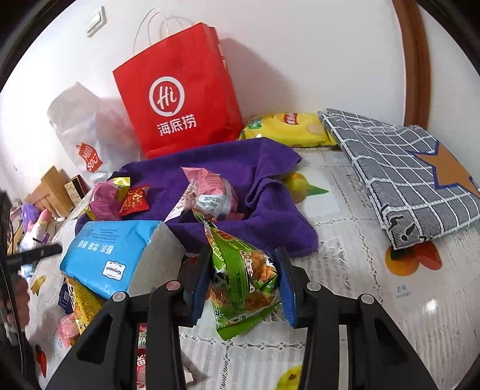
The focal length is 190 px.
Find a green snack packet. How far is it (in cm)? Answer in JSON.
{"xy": [244, 291], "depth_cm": 9.4}
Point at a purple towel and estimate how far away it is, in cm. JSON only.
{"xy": [272, 222], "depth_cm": 16.3}
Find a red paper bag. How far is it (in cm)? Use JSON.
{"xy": [175, 88], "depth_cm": 27.5}
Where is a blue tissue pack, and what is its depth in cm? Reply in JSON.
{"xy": [132, 257], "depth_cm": 12.6}
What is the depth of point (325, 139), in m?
0.303
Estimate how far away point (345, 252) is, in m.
0.151
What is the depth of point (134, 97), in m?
0.289
